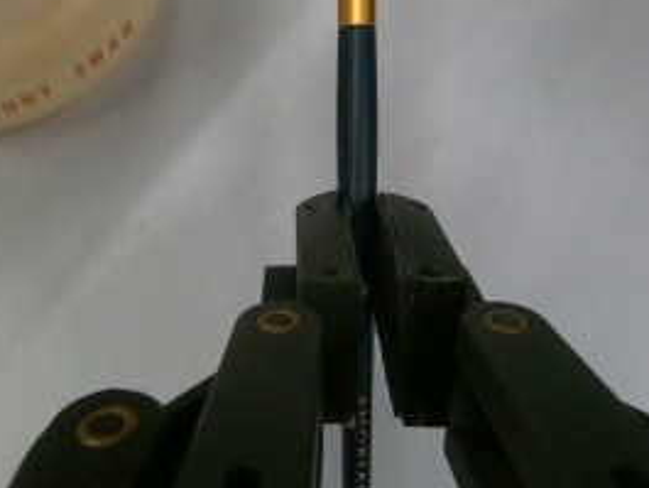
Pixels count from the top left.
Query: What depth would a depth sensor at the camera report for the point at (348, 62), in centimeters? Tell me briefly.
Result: That's 9.1 cm.
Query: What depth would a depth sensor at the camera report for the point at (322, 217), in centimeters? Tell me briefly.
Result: That's 9.2 cm.
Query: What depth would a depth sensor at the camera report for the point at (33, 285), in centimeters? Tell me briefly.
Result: That's 12.9 cm.
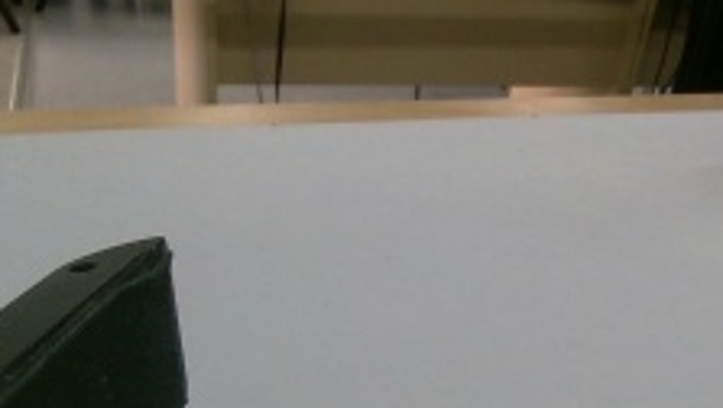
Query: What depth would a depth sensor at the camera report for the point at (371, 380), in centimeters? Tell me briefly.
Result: That's 24.8 cm.
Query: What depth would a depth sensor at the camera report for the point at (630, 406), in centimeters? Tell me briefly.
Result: That's 24.3 cm.
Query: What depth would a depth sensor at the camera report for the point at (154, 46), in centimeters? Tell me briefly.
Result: That's 311.5 cm.
